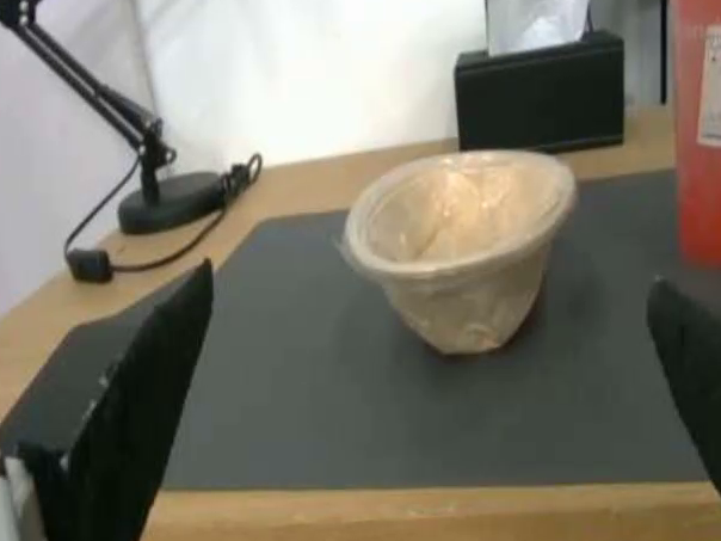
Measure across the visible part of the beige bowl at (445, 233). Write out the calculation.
Physical size ≈ 13.6 cm
Edge pixels: (360, 198), (542, 273)
Size in pixels = √((542 - 360)² + (273 - 198)²) = 197 px
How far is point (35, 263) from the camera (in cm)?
101.6
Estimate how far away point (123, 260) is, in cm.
67.9
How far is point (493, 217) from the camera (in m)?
0.456
